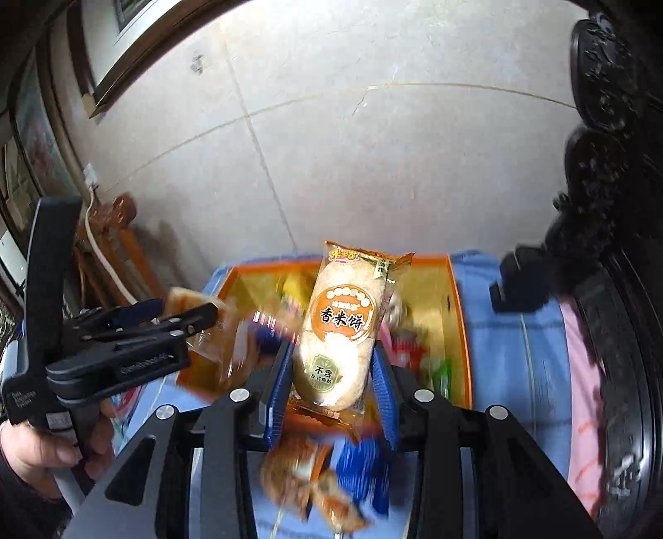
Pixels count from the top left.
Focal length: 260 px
Farther one, pixel (x=460, y=331) or pixel (x=301, y=221)?
A: pixel (x=460, y=331)
B: pixel (x=301, y=221)

B

depth of pixel (x=425, y=326)
A: 70 centimetres
B: 37 centimetres

B

Please compare pixel (x=417, y=445) and pixel (x=315, y=362) and say which is nearer to the camera.
A: pixel (x=315, y=362)
B: pixel (x=417, y=445)

B

Need depth of pixel (x=367, y=292) from the camera.
A: 12 centimetres
B: 8 centimetres
C: 18 centimetres
D: 6 centimetres

A

What's the distance from my viewpoint to pixel (x=376, y=121)?
A: 29 centimetres
B: 11 centimetres
C: 18 centimetres

A

